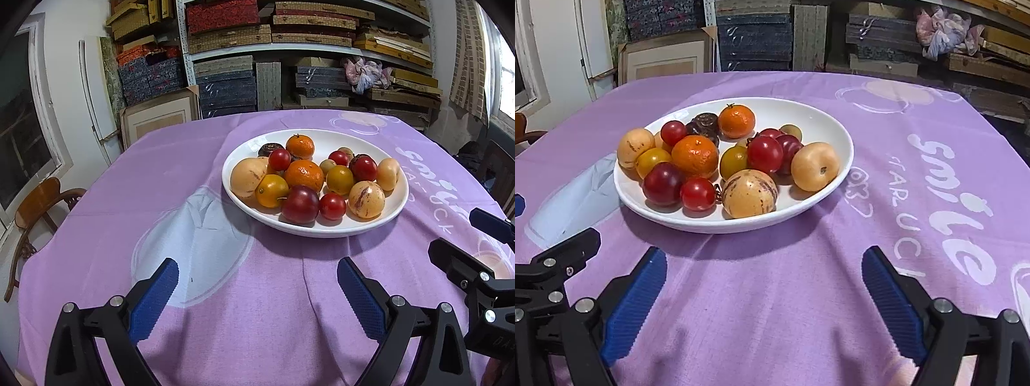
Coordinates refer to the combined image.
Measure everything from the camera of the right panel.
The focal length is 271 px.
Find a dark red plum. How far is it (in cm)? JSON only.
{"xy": [663, 183], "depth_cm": 22.6}
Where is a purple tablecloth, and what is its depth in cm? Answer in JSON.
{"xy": [768, 329], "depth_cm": 15.7}
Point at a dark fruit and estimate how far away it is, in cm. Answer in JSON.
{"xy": [704, 124], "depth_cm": 34.5}
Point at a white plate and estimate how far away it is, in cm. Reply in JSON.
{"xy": [838, 139], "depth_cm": 29.1}
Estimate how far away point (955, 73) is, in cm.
100.1
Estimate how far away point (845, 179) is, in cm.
27.3
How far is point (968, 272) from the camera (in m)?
0.168
